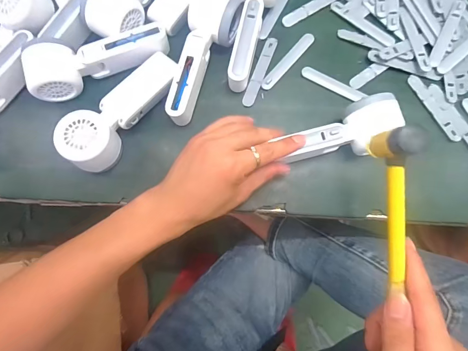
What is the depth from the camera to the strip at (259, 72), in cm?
40.3
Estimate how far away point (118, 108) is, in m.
0.345
